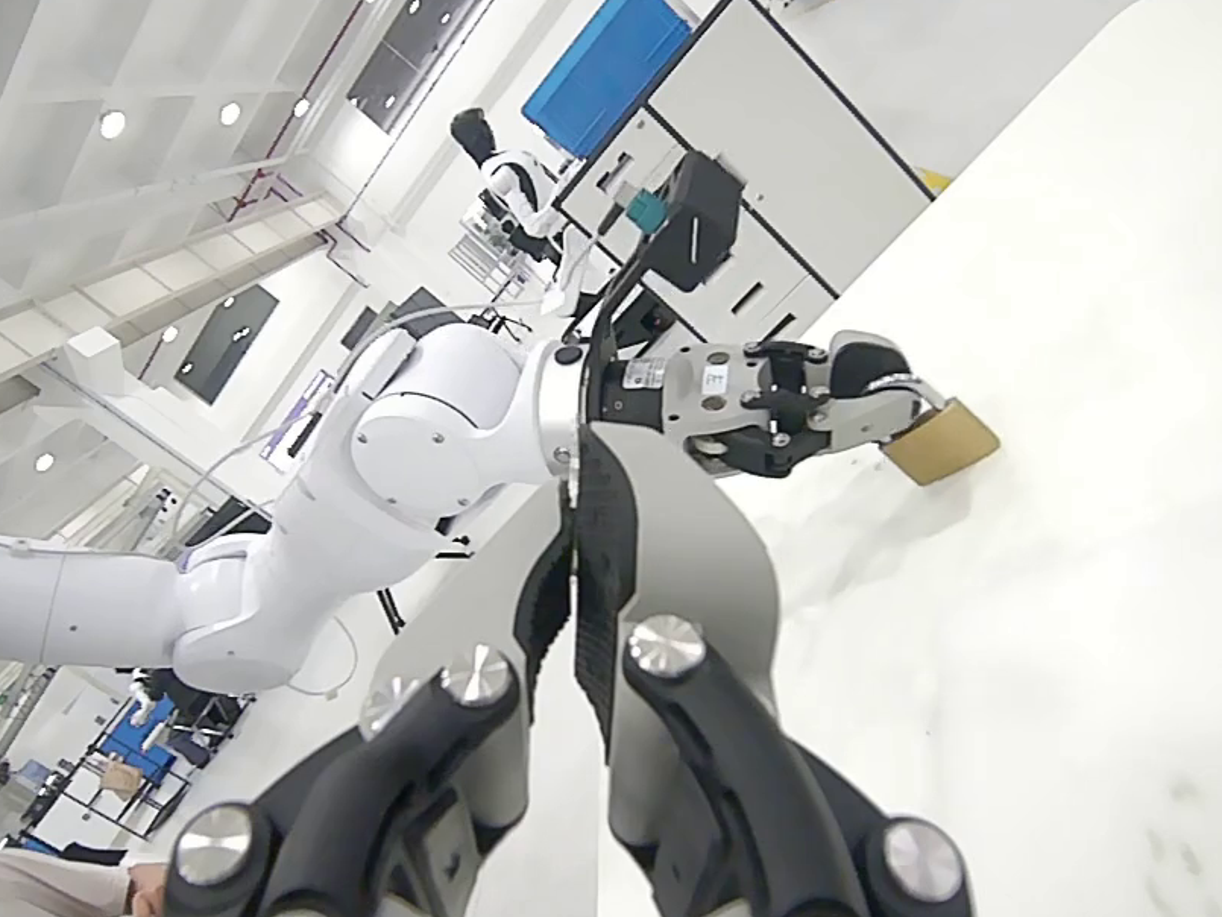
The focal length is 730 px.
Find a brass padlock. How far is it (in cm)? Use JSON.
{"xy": [943, 444], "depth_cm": 35.6}
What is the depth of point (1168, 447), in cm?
26.8
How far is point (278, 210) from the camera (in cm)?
635.2
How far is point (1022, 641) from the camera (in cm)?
27.2
